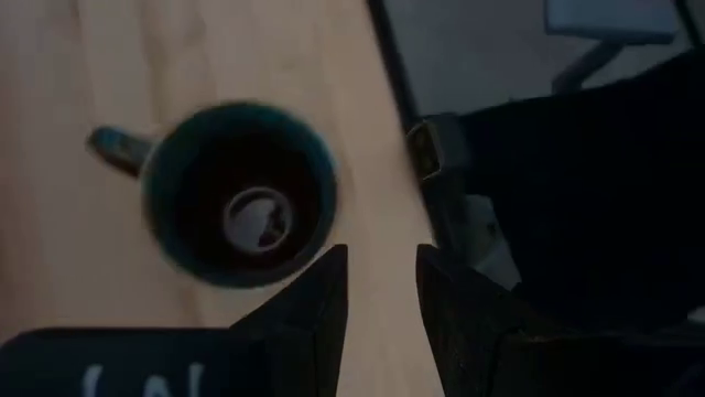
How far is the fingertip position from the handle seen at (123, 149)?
16.2 centimeters
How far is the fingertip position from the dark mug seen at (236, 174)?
16.5 centimeters
